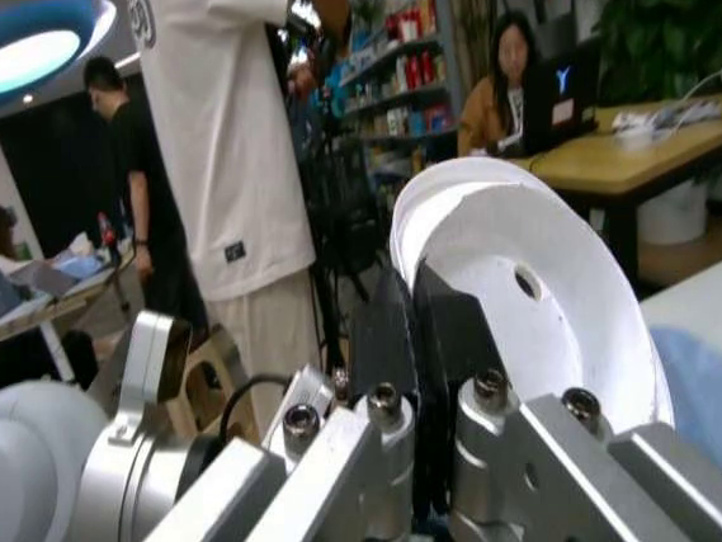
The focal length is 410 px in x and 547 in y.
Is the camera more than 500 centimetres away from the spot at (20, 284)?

No.

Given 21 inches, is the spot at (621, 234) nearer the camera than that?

No.

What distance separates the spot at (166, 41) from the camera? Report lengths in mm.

About 851 millimetres.

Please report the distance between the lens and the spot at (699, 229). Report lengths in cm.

About 239.1 centimetres.

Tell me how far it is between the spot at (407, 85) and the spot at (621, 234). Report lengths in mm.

About 2126 millimetres.

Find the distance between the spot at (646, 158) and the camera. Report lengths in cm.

About 118.0 centimetres.

